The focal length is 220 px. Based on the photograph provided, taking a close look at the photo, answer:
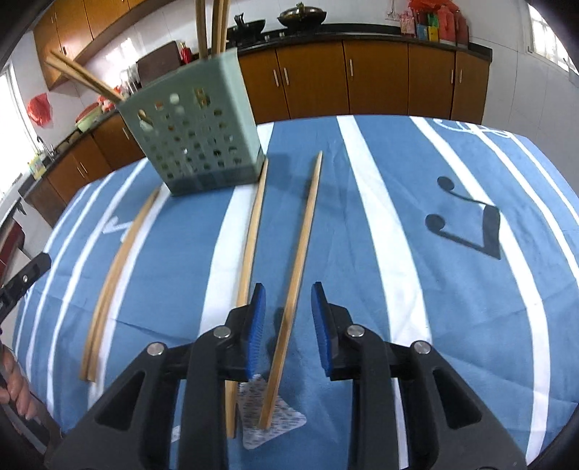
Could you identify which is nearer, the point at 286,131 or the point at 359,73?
the point at 286,131

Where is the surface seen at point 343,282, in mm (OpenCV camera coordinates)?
(38, 32, 149)

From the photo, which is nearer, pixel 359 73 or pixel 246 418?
pixel 246 418

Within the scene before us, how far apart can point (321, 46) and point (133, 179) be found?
1.180 m

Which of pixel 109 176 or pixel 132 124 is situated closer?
pixel 132 124

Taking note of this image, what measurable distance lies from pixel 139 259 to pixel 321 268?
0.190 meters

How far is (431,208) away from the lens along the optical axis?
17.4 centimetres

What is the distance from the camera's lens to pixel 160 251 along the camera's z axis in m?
0.201

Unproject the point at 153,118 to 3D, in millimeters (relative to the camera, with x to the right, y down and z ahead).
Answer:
(-134, -116, 169)

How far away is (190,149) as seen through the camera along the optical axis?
20.5 centimetres

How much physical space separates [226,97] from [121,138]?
5.543ft

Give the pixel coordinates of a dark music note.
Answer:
(492, 231)

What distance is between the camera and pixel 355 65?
95.7 centimetres

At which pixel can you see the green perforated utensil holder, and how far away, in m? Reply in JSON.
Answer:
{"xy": [195, 137], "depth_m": 0.193}

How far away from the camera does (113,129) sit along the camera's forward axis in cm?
111.9

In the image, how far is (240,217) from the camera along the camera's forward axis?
20.8 cm

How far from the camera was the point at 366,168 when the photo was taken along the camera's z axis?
224mm

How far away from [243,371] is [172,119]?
0.709ft

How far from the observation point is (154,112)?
0.163 m

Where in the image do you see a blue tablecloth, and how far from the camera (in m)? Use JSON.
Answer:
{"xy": [415, 253], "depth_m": 0.150}
